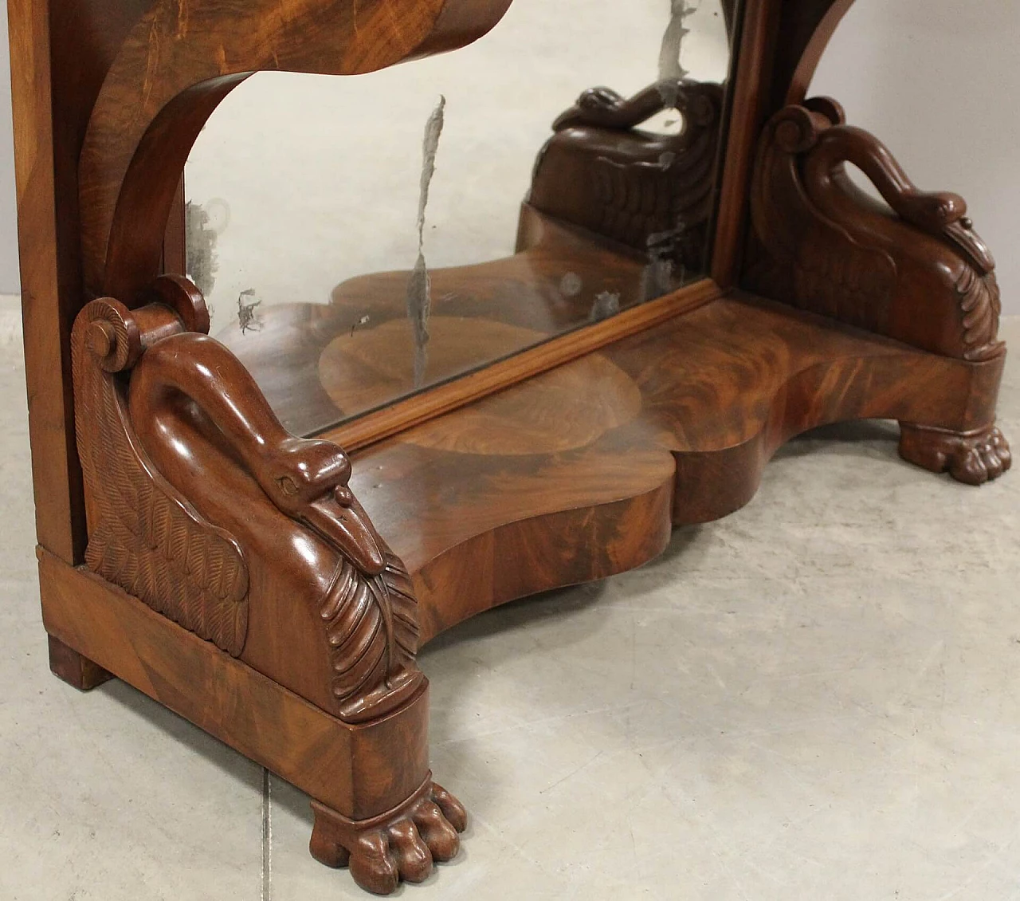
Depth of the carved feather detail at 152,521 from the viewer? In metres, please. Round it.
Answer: 1.8 m.
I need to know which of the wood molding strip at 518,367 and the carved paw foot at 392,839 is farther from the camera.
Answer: The wood molding strip.
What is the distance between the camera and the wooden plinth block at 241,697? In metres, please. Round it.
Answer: 1.8 m.
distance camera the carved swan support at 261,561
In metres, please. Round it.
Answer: 1.7 m.
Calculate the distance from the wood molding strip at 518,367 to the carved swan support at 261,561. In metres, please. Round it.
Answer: 0.6 m.
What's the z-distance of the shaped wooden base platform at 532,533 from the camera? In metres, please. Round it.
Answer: 2.0 m.
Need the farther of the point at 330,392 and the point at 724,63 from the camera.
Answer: The point at 724,63.
